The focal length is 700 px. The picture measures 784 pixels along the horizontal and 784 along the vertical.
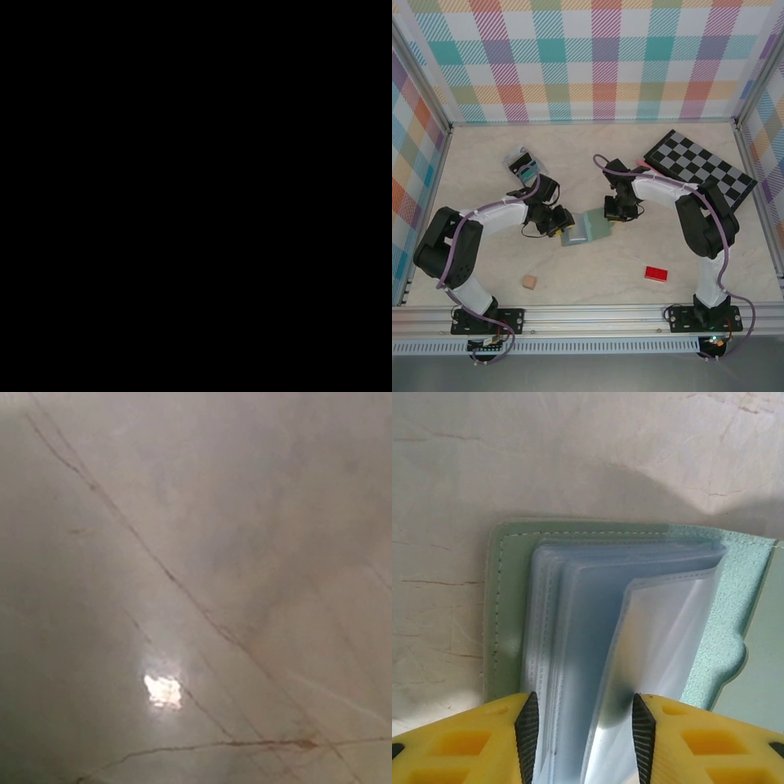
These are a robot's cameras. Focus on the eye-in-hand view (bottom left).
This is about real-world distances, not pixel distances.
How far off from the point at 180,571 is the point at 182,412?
0.063 ft

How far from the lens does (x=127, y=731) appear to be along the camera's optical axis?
9.8 centimetres

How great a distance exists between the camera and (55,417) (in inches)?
3.24

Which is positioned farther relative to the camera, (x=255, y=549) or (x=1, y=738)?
(x=1, y=738)

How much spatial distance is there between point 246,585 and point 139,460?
0.064 feet

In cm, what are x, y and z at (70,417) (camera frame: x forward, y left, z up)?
(8.2, 1.5, 2.0)

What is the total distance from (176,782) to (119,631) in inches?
0.97

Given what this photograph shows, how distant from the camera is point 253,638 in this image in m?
0.087

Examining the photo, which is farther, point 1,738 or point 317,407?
point 1,738

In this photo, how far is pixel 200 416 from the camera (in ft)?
0.255

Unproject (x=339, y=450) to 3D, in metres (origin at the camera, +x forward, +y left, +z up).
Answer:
(0.075, -0.015, 0.015)

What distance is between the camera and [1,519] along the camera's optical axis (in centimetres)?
9.0

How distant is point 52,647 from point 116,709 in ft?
0.041

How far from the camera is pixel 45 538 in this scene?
0.089m

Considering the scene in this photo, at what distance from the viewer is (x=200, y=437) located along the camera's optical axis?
79 millimetres

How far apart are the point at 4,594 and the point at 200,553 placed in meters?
0.028

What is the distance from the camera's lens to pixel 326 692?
0.288 ft

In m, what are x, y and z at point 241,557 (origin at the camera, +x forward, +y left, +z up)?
(0.083, -0.005, 0.004)

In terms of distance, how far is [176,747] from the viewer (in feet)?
0.320
